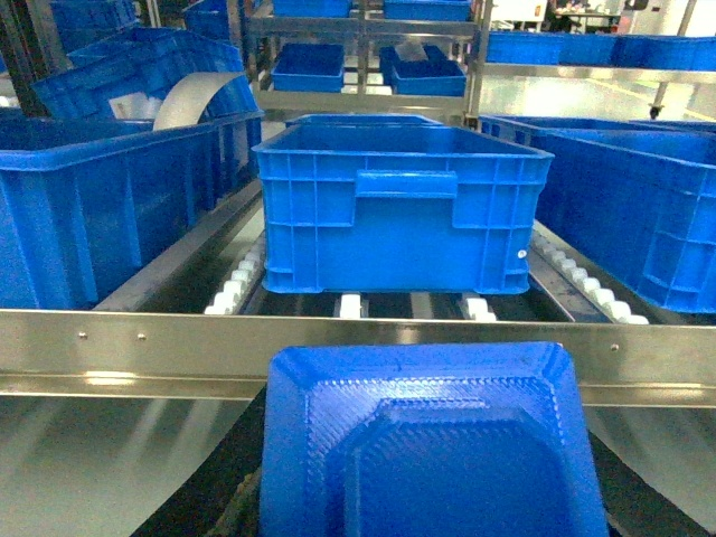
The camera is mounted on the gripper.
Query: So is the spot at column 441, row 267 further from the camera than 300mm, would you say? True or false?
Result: True
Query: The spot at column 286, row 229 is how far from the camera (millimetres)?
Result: About 498mm
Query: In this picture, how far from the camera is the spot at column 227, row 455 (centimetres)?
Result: About 6.8cm
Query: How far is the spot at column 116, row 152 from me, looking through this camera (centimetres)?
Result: About 48.5cm
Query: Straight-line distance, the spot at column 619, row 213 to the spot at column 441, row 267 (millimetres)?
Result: About 262mm
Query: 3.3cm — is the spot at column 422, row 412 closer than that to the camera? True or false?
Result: False
